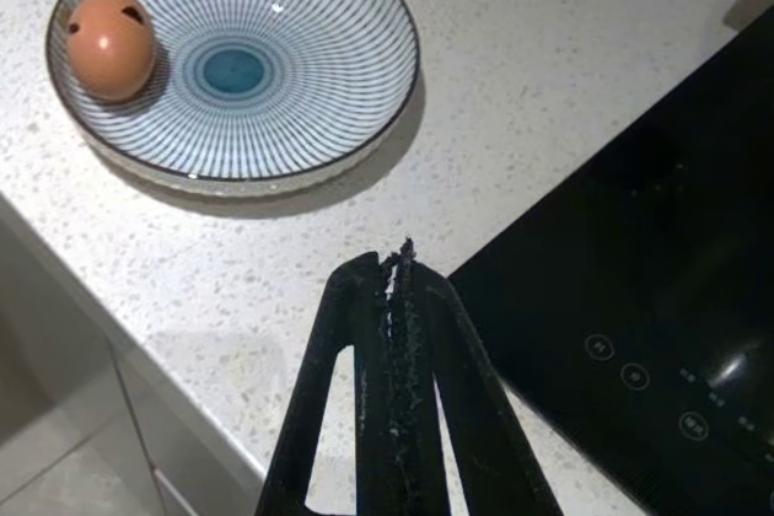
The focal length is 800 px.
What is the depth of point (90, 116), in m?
0.37
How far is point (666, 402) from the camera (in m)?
0.33
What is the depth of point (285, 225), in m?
0.37
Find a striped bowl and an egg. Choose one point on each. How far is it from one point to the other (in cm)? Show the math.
Striped bowl: at (270, 103), depth ≈ 39.6 cm
Egg: at (112, 52), depth ≈ 36.2 cm
Difference in the image plane ≈ 7.2 cm
Depth difference = 39.6 - 36.2 = 3.4 cm
Total distance = sqrt(difference in the image plane^2 + depth difference^2) = sqrt(7.2^2 + 3.4^2) = 8.0 cm
